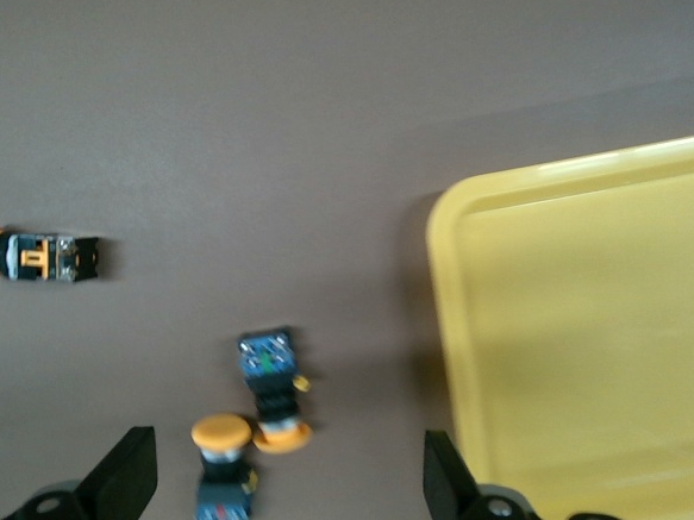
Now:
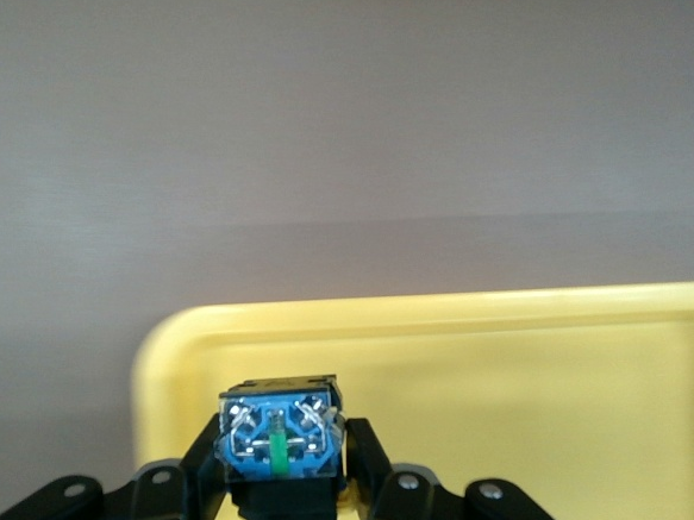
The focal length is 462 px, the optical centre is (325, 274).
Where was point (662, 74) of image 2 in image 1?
out of view
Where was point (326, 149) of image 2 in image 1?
[530, 43]
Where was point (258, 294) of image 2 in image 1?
[488, 170]
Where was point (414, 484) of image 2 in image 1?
on the gripper
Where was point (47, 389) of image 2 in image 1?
[334, 268]
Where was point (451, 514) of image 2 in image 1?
on the gripper
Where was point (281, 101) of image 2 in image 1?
[488, 8]
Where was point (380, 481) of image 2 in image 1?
on the gripper
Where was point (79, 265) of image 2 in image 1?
[345, 168]
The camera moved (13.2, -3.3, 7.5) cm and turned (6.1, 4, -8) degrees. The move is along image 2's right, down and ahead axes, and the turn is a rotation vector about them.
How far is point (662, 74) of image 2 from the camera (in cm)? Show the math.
In image 1: out of view, so can't triangulate
Depth ≈ 26.2 cm
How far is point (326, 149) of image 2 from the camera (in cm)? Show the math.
In image 1: (530, 43)
Lens distortion: small
Corrected for the turn = (530, 43) rotated by (-6.1, -4, 8) degrees = (509, 133)
Disparity in x = 509 - 326 = 183 px
Pixels from centre = 509 - 325 = 184 px
Depth = (focal length × move right - pixels from centre × move ahead) / disparity = (462 × 13.2 - 184 × 7.5) / 183 = (6098.4 - 1380) / 183 = 4718.4 / 183 = 25.8 cm
